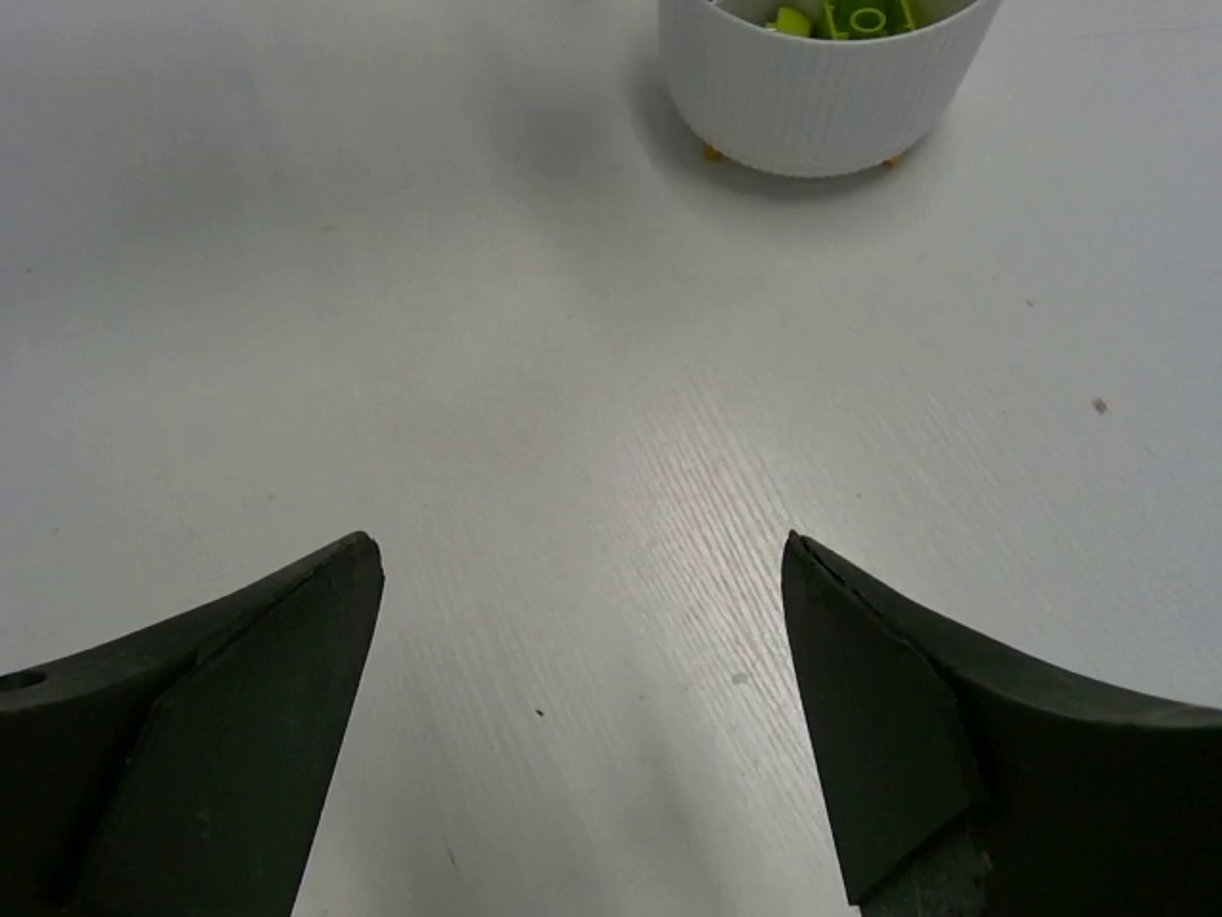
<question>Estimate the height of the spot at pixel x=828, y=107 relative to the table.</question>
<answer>roughly 0.062m</answer>
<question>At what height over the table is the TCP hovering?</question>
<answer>roughly 0.162m</answer>
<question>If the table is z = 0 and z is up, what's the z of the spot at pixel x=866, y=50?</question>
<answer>roughly 0.091m</answer>
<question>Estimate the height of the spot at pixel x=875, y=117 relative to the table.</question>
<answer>roughly 0.054m</answer>
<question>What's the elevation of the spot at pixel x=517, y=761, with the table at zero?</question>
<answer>roughly 0.000m</answer>
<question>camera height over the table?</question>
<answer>roughly 0.307m</answer>
